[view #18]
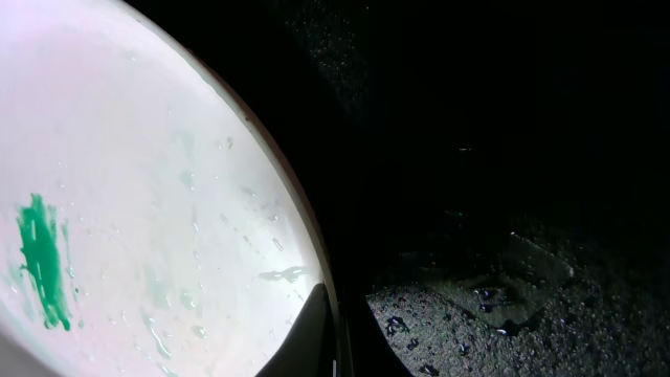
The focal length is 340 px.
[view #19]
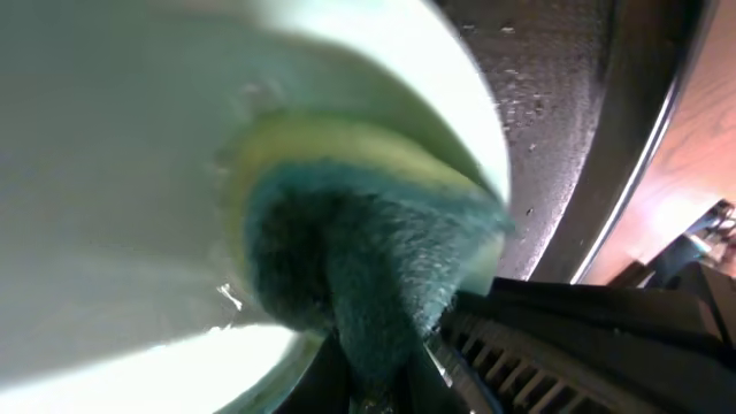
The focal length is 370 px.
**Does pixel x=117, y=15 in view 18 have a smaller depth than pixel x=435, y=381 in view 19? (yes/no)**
no

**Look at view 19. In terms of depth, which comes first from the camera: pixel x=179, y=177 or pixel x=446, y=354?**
pixel x=179, y=177

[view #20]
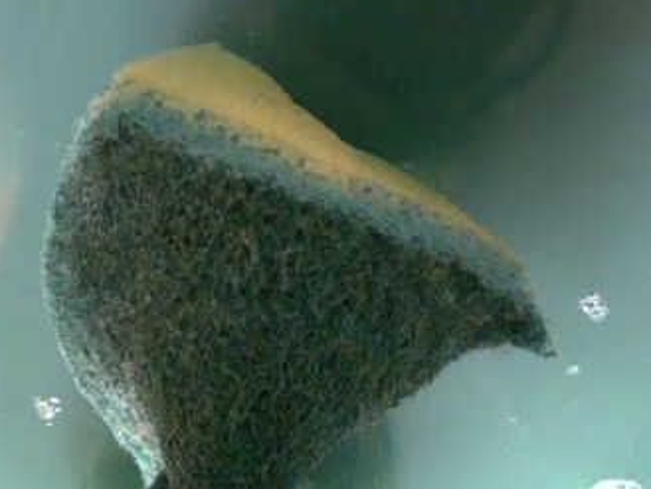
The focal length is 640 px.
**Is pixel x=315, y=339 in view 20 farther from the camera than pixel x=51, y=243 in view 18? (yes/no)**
no

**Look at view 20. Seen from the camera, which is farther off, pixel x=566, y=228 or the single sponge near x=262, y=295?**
pixel x=566, y=228

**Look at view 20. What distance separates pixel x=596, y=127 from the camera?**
10.6 cm

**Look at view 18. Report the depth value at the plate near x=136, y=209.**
11.2 cm

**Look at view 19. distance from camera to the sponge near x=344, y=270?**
7.9 cm

